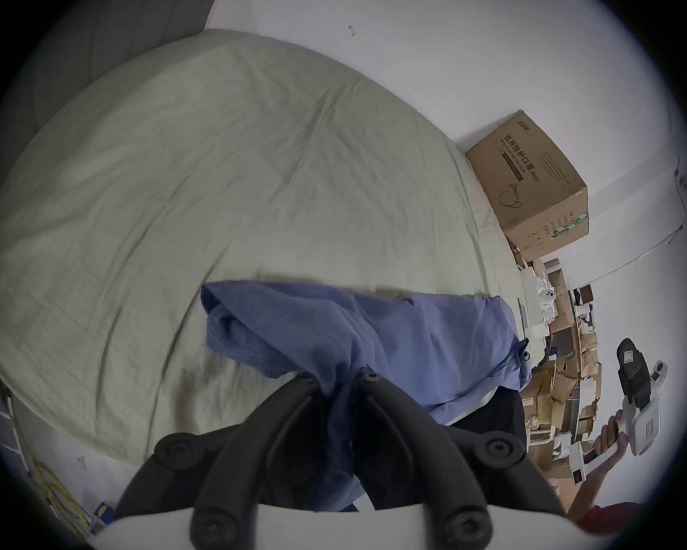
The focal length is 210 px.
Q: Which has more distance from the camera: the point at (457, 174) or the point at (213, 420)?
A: point at (457, 174)
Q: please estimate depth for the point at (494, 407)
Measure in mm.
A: 291
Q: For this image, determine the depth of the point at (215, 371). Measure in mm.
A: 127
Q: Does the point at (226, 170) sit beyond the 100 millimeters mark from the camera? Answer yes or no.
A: Yes
